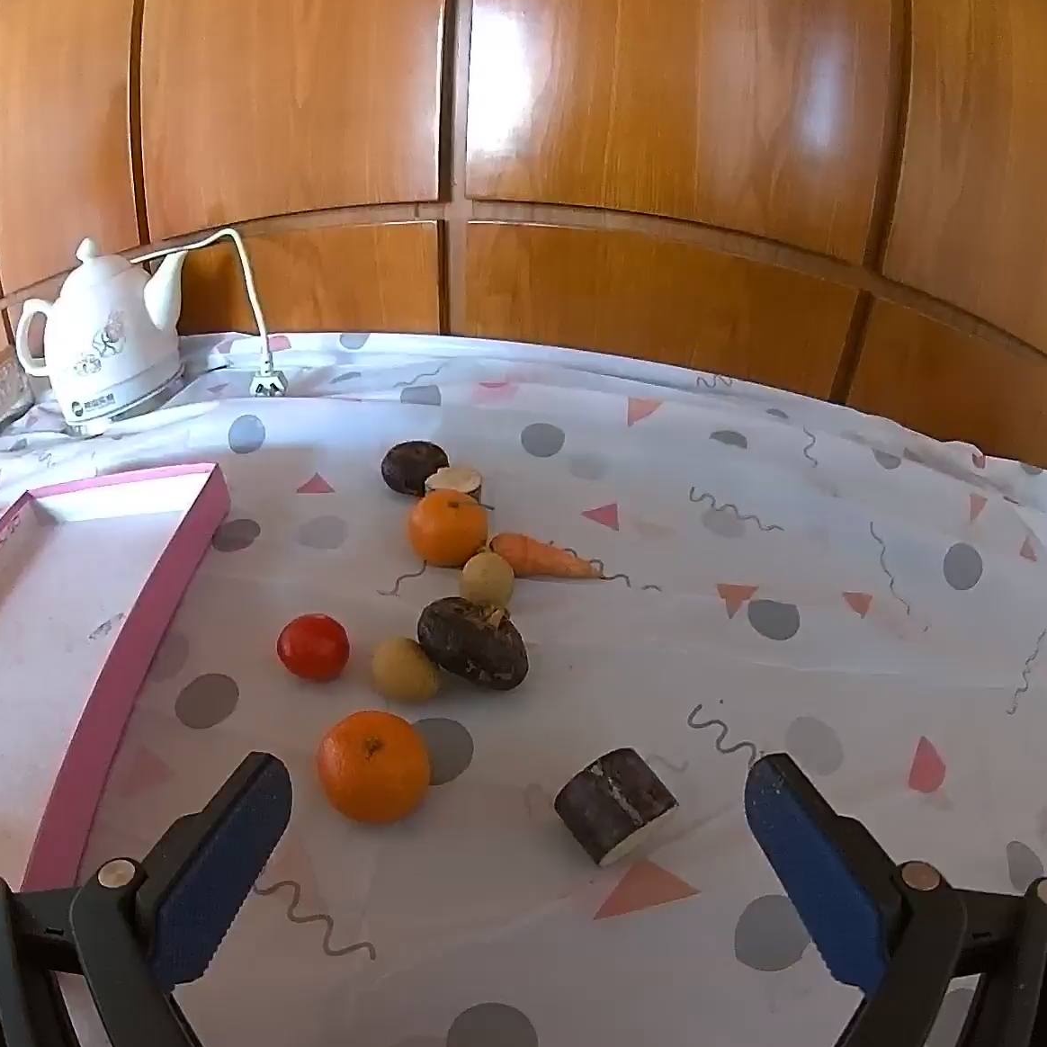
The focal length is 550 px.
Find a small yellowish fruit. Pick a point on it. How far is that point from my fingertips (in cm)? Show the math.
Where the fingertips would meet: at (521, 742), depth ~ 12.9 cm
Small yellowish fruit: at (401, 668), depth ~ 21.9 cm
Ahead = object depth - fingertip depth = 21.9 - 12.9 = 9.0 cm
Right of the fingertips ~ -4.8 cm
Down from the fingertips ~ -0.5 cm
Straight-line distance = sqrt(ahead**2 + right**2 + down**2) = sqrt(9.0**2 + (-4.8)**2 + (-0.5)**2) = 10.2 cm
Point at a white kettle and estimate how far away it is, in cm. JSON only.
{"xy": [111, 344], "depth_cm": 38.6}
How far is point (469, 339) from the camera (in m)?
0.48
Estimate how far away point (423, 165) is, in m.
0.39
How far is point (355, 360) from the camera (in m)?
0.49
